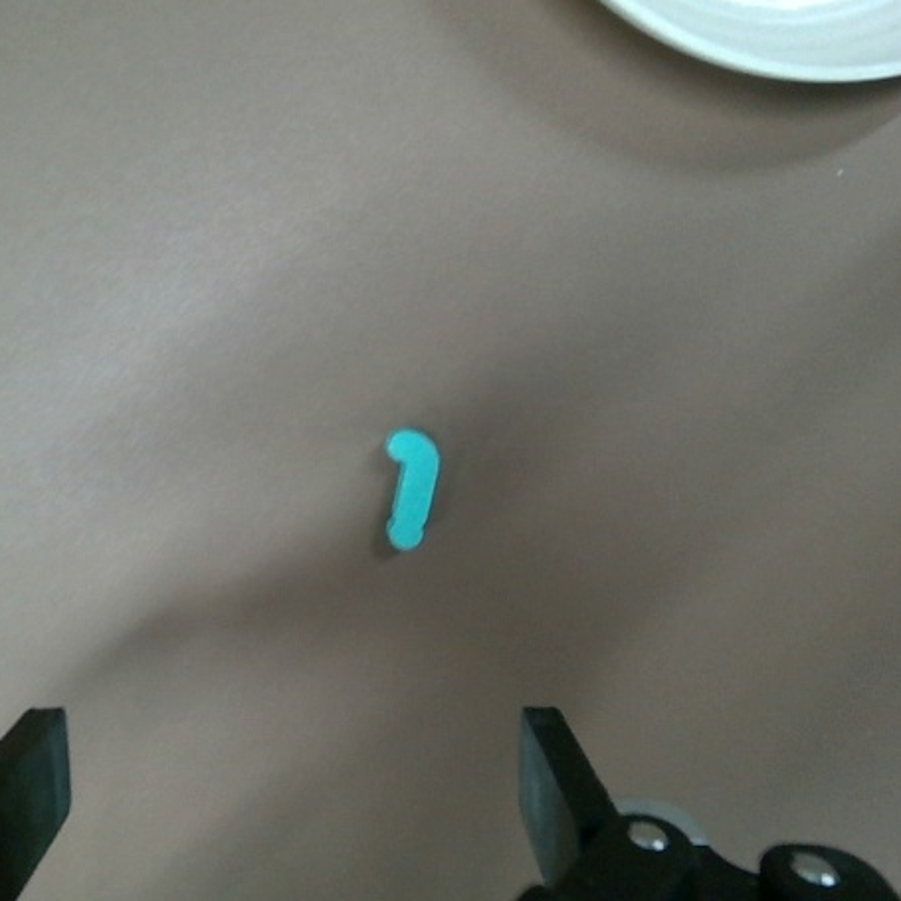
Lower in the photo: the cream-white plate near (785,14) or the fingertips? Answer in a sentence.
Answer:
In the photo, the fingertips appear lower than the cream-white plate near (785,14).
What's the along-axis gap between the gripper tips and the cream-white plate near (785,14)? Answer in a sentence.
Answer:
The forward offset of the cream-white plate from the gripper's fingertips along the approach axis is 6.4 cm.
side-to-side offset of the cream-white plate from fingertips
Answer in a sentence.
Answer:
Lining my fingers up with the cream-white plate takes a sideways move of 13.3 cm to the right.
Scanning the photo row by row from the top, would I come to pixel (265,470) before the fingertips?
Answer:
Yes.
